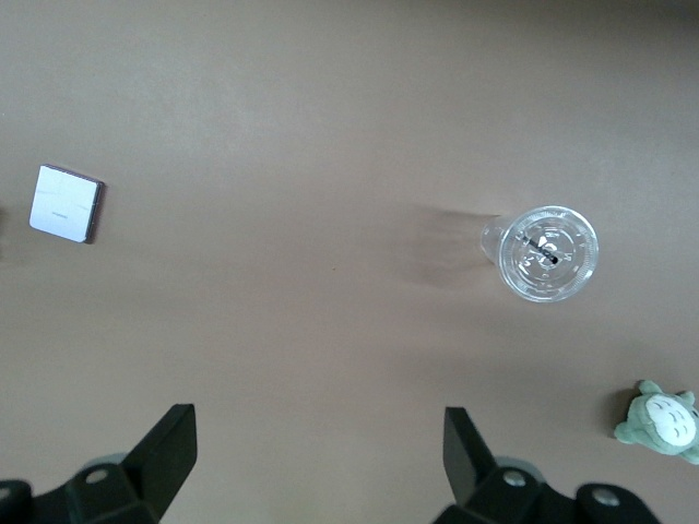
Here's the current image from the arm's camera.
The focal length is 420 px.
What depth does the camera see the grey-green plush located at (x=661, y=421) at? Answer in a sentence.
The grey-green plush located at (x=661, y=421) has a depth from the camera of 0.537 m.

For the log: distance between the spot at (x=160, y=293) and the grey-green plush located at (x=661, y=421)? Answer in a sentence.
The straight-line distance between the spot at (x=160, y=293) and the grey-green plush located at (x=661, y=421) is 0.684 m.

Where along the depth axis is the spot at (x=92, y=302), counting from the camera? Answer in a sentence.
From the lens, the spot at (x=92, y=302) is about 0.586 m away.

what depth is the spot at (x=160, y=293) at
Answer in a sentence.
The range from the camera to the spot at (x=160, y=293) is 0.582 m.

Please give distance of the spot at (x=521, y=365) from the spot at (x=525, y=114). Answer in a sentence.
Going straight from the spot at (x=521, y=365) to the spot at (x=525, y=114) covers 0.339 m.

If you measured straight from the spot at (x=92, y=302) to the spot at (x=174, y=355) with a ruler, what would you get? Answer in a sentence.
The distance of the spot at (x=92, y=302) from the spot at (x=174, y=355) is about 0.134 m.

